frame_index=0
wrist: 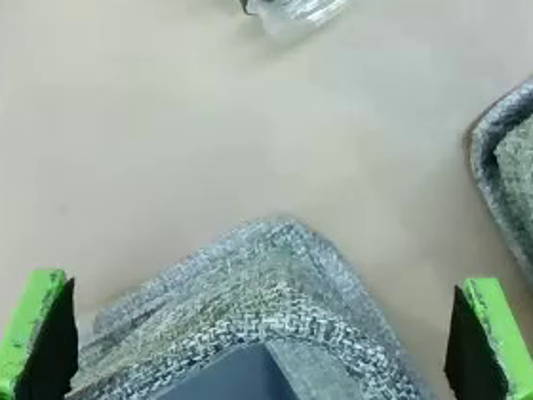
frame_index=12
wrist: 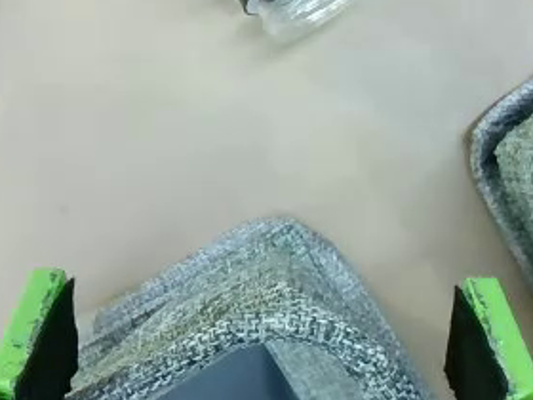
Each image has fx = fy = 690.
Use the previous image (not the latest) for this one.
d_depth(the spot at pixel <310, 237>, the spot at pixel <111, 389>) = 10.5 cm
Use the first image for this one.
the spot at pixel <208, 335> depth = 13.9 cm
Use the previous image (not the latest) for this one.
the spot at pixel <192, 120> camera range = 25.0 cm
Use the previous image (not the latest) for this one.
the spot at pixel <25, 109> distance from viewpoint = 25.5 cm
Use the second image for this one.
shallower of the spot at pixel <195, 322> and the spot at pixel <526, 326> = the spot at pixel <195, 322>
